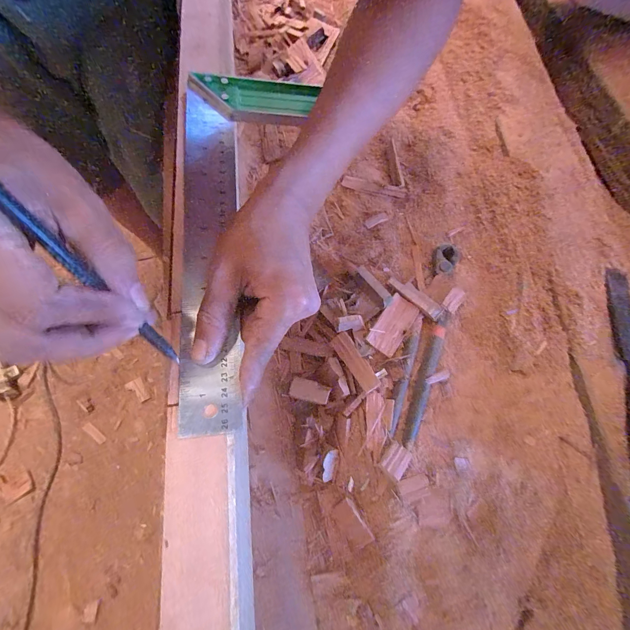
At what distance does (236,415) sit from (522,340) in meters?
0.30

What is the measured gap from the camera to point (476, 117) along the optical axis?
426 millimetres

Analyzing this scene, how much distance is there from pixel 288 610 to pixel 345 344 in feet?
0.77

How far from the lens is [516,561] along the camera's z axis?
0.28 meters

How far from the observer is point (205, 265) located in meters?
0.23

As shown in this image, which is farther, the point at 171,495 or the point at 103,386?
the point at 103,386

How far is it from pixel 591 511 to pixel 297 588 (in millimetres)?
279

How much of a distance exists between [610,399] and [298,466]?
1.009ft

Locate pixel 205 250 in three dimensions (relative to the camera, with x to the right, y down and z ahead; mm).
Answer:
(-83, -49, 236)

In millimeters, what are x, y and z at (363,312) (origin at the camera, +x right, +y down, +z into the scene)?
(50, -3, 327)

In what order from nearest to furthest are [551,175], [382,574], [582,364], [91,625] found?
[382,574] < [582,364] < [551,175] < [91,625]

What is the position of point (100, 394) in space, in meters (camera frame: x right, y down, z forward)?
(-0.642, 0.239, 0.938)

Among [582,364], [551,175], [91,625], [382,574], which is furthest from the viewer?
[91,625]

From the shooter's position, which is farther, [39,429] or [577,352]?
[39,429]

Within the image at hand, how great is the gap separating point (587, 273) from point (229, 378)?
39.9 cm

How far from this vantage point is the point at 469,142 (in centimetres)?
42.0

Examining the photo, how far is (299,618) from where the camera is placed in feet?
0.89

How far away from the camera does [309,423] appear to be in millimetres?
306

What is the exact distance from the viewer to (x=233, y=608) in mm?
171

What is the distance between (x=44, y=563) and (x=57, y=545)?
4.5 cm

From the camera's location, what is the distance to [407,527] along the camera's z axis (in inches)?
10.85

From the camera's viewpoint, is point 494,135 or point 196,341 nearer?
point 196,341

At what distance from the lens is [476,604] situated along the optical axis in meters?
0.27
